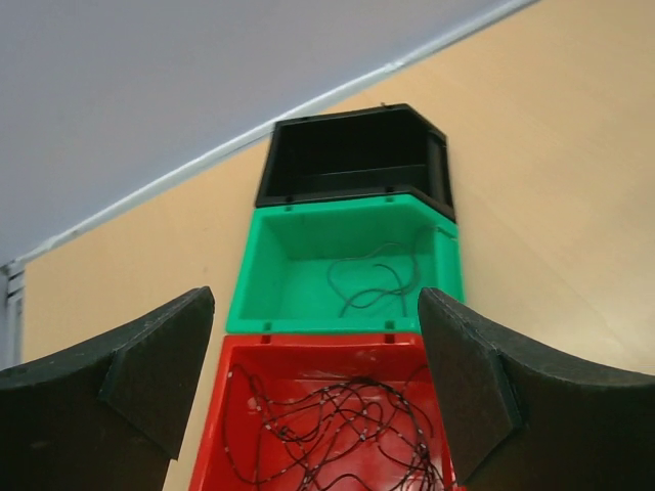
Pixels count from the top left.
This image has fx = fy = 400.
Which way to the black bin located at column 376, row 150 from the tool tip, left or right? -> right
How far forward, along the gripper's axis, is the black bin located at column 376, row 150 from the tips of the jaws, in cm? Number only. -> 27.9
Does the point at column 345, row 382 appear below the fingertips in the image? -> yes
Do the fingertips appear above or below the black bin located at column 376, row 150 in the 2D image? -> below
